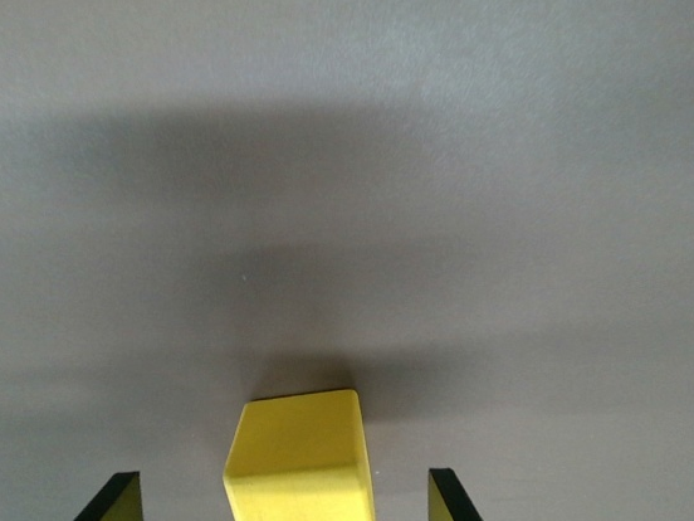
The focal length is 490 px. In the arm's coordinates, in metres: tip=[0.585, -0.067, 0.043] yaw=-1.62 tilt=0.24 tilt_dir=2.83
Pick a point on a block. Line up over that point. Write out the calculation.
Block: pixel (301, 482)
Where the gripper would land: (287, 468)
Error right in the image ≈ 0.005 m
Error up in the image ≈ -0.003 m
Image right, in the arm's axes = (cos(yaw), sin(yaw)) = (cos(-1.62), sin(-1.62)) = (-0.049, -0.999)
Image up, in the arm's axes = (-sin(yaw), cos(yaw)) = (0.999, -0.049)
Move = error right × image right + error up × image up = 0.005 × (-0.049, -0.999) + (-0.003) × (0.999, -0.049) = (-0.003, -0.005) m
Target = tip + move = (0.585, -0.067) + (-0.003, -0.005) = (0.582, -0.072) m
Distance to move = √((-0.003)² + (-0.005)²) = 0.006 m
Lined up before the move (within 0.02 m)? 0.006 < 0.02, so yes
